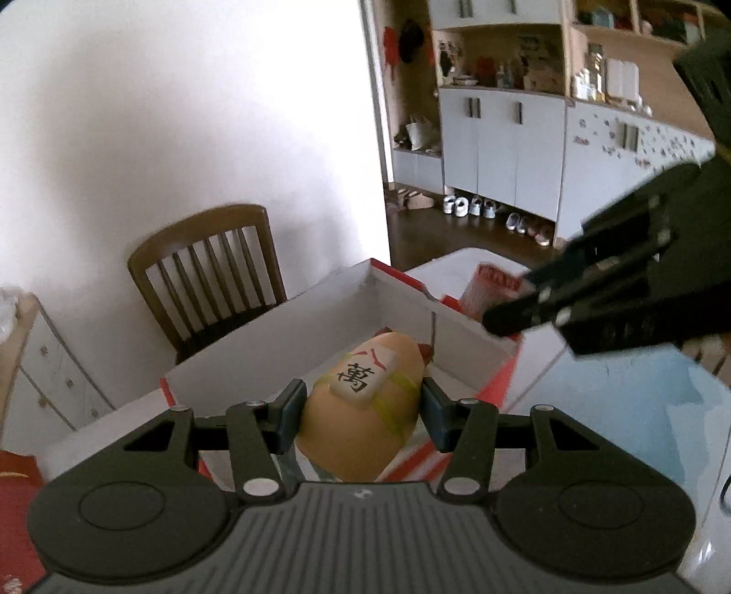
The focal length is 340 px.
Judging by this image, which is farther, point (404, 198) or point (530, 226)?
point (404, 198)

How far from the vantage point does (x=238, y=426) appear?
0.089 meters

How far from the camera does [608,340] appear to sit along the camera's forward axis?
9.9 centimetres

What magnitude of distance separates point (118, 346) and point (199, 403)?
88.0 centimetres

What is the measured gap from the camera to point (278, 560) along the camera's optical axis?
4.0cm

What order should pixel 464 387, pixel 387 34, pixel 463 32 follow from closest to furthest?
pixel 464 387, pixel 463 32, pixel 387 34

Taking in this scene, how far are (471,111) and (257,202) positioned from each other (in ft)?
5.792

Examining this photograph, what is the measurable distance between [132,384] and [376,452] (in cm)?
124.1

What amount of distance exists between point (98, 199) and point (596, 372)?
1.162 meters

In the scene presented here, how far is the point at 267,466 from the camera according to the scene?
0.223 ft

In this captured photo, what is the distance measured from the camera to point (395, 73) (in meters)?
2.460

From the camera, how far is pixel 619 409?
0.302 meters

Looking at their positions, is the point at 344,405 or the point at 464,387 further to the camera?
the point at 464,387

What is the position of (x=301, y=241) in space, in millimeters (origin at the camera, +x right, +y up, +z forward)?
(-212, 217, 1201)

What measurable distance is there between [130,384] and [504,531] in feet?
4.309

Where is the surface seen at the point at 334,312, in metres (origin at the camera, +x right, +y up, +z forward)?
(-0.031, -0.012, 0.408)

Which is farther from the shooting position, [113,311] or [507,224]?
[507,224]

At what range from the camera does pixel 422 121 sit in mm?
2595

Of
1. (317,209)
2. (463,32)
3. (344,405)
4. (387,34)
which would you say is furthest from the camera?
(387,34)

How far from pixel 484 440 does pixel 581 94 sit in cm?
216.4

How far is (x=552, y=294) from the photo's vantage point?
13.2cm

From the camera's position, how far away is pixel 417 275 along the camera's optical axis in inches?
22.25

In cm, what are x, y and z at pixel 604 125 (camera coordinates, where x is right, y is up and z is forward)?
(131.5, 95.5, 130.6)
